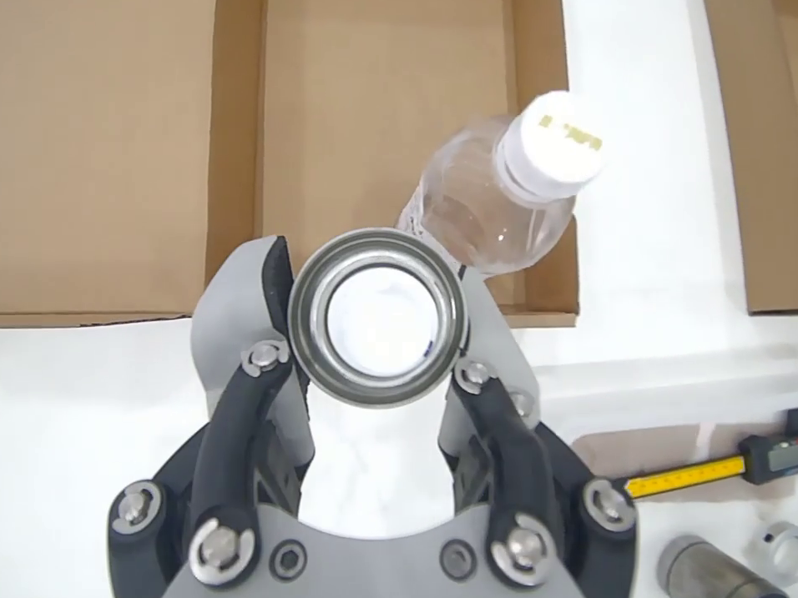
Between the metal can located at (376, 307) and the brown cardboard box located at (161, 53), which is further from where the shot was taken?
The brown cardboard box is the farther one.

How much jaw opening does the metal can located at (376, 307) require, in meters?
It measures about 0.046 m.

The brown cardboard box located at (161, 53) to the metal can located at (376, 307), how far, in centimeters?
Just about 23.4 cm.

